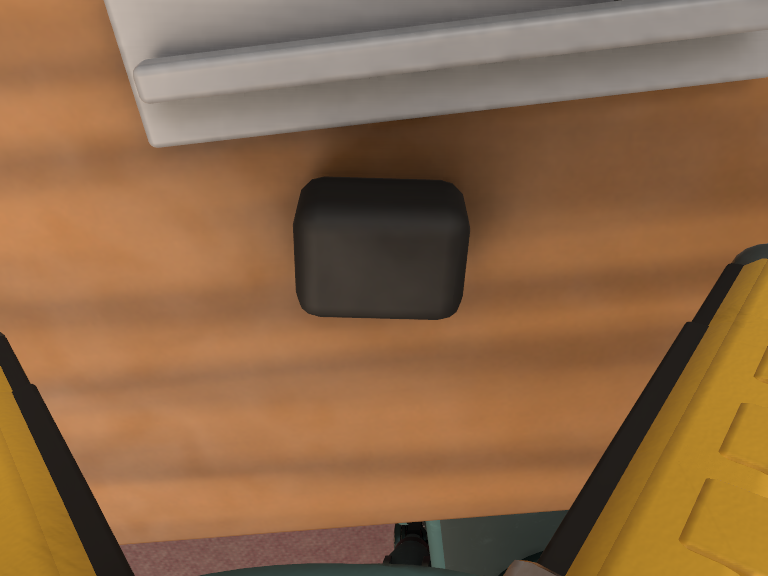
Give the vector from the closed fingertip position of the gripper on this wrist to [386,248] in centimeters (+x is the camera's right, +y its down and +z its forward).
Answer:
(0.4, -2.1, 3.4)

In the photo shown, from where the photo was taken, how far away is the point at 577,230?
17.6cm

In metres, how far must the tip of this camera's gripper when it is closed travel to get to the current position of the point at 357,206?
0.045

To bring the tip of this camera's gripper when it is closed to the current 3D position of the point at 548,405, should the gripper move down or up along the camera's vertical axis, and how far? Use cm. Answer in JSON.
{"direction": "down", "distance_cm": 2.3}

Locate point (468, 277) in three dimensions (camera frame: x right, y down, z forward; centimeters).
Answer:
(2.3, -0.3, 18.4)

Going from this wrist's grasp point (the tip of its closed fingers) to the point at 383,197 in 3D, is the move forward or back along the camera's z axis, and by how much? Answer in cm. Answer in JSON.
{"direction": "forward", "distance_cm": 3.7}

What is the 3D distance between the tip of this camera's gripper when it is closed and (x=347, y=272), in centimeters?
4.1

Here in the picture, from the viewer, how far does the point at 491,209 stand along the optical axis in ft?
0.568

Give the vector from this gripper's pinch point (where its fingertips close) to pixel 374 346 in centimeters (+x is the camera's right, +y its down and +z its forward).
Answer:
(0.0, 0.4, 7.9)

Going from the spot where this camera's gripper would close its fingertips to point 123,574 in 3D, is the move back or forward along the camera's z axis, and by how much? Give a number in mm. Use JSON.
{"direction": "back", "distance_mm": 48}

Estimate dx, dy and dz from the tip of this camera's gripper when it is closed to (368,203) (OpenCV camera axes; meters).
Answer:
(0.000, -0.031, 0.034)

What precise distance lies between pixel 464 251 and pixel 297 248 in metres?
0.037

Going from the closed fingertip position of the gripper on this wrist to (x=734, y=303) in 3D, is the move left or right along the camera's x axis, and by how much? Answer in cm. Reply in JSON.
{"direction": "right", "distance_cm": 5.0}

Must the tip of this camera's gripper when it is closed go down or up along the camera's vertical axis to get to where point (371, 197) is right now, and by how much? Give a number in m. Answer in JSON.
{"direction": "up", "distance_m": 0.032}

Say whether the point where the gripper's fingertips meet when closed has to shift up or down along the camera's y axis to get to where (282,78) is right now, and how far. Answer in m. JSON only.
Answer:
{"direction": "up", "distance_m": 0.054}

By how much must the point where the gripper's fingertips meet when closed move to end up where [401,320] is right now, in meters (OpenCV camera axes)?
(0.008, -0.003, 0.074)

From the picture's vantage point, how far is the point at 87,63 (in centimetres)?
15.4

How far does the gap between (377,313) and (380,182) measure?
31 millimetres

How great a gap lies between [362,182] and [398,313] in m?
0.032

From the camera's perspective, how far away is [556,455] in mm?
220
